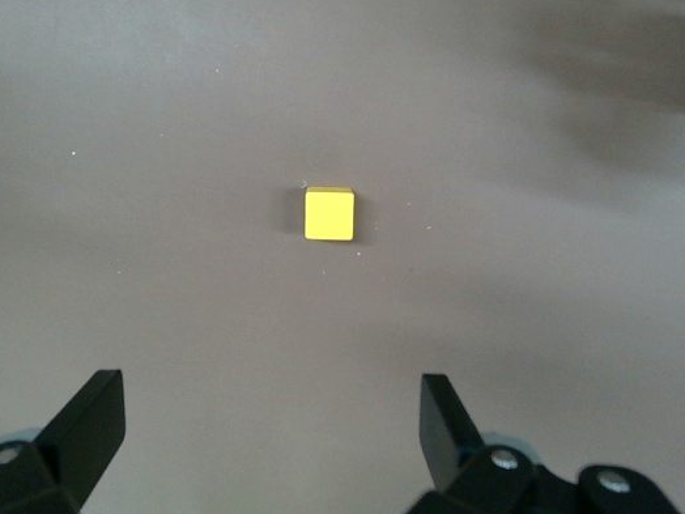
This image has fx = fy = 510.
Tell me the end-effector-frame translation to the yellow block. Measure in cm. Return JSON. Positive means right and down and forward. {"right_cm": 3.3, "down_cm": -1.4, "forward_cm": 36.1}
